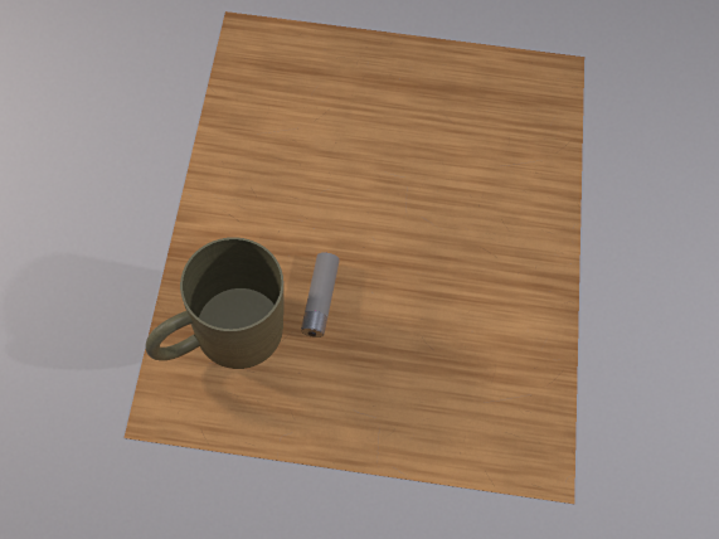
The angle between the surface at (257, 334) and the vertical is 1°.
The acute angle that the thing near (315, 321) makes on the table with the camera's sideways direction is 80°.
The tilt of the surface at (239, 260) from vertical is 1°.
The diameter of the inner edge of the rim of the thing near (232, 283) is 3 inches.
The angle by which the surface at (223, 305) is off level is 0°.
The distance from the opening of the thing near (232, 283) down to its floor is 3 inches.
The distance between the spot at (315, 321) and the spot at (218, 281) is 3 inches.
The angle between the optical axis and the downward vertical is 26°.
